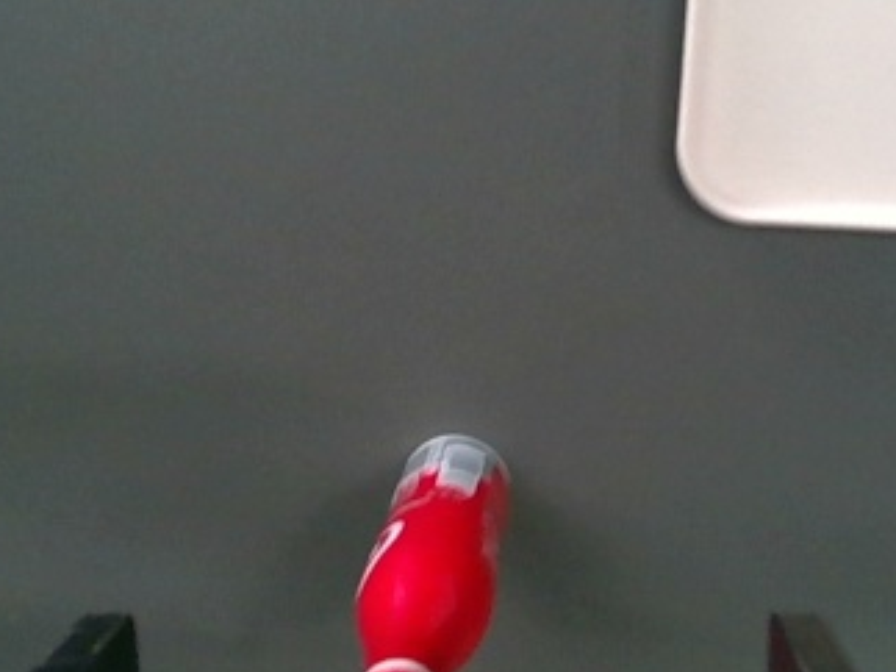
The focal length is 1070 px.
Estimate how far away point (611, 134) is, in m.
0.471
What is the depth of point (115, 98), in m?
0.475
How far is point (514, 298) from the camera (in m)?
0.490
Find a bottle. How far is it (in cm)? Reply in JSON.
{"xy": [425, 595], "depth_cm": 38.3}
